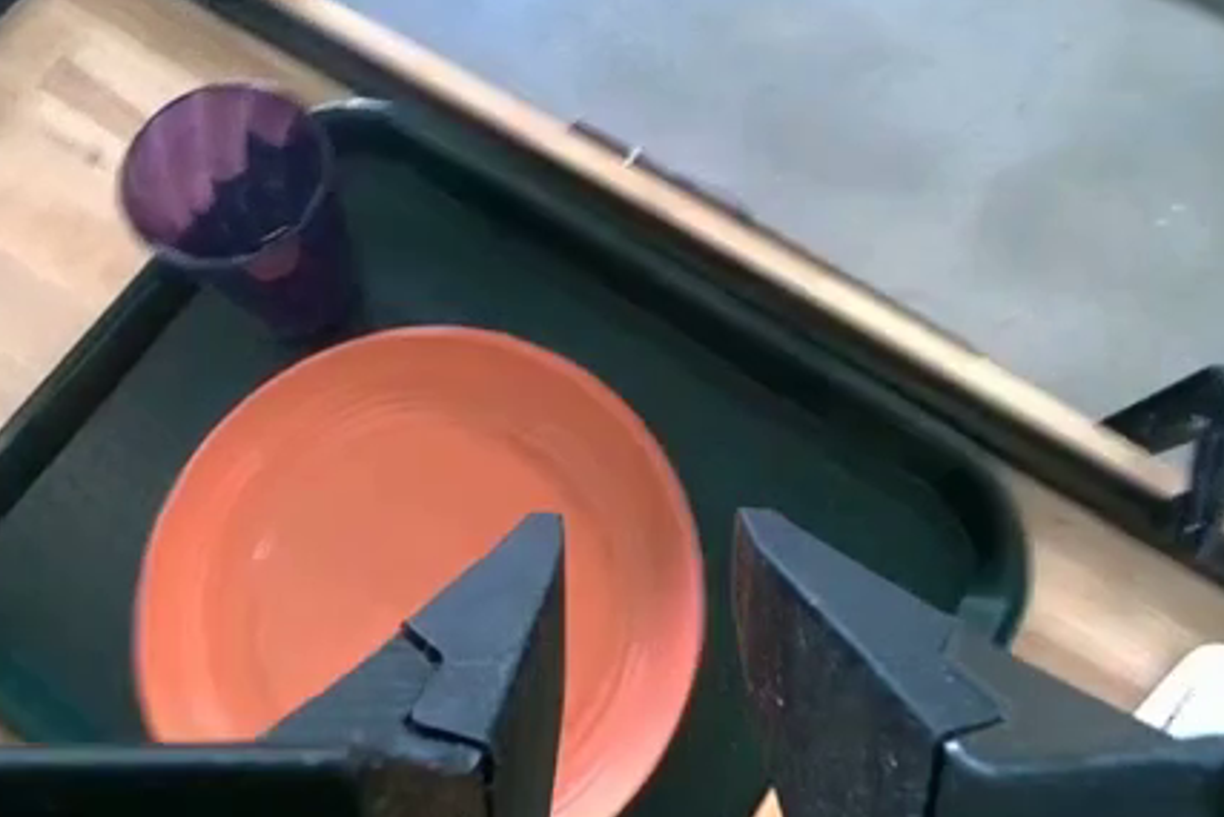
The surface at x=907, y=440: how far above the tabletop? 1.6 cm
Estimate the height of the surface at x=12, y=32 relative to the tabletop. 0.0 cm
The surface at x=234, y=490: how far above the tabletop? 2.1 cm
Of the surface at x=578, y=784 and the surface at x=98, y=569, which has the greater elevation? the surface at x=578, y=784
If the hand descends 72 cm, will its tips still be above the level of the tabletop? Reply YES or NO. NO
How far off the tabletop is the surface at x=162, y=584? 3.2 cm
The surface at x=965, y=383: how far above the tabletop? 1.7 cm
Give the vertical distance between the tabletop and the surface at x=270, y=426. 2.6 cm
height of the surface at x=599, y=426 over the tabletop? 3.2 cm
